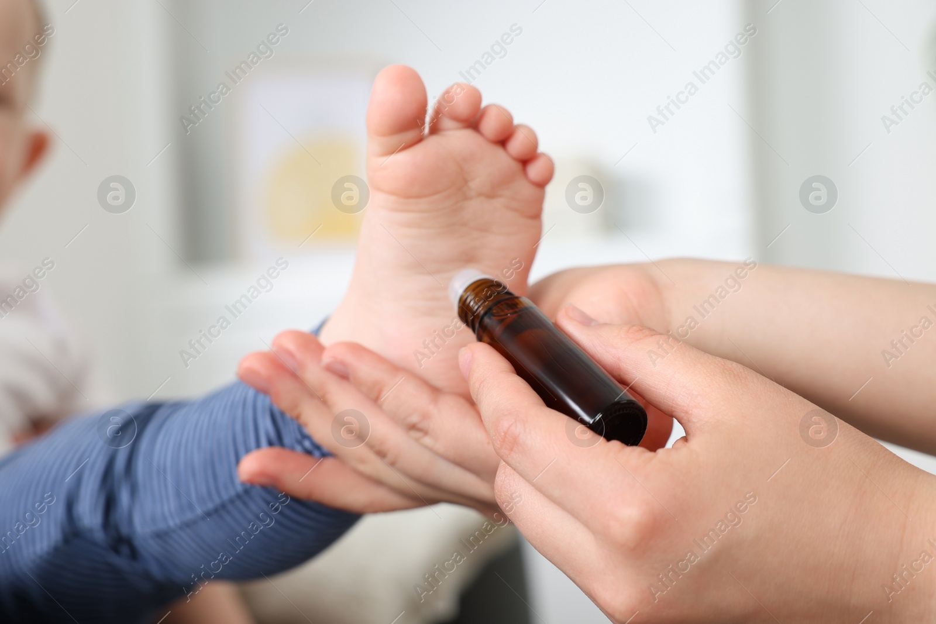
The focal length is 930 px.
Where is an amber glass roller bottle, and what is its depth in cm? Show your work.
Position in the image: (547, 358)
Edge pixels: (454, 278), (639, 439)
Span in pixels = √((639 - 454)² + (439 - 278)²) = 245 px
Real span ≈ 7.0 cm
Depth = focal length · real span / span in pixels = 930 · 7.0 / 245 = 26.6 cm
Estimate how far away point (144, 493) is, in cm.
38.2
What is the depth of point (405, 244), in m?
0.342
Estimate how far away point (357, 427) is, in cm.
33.9
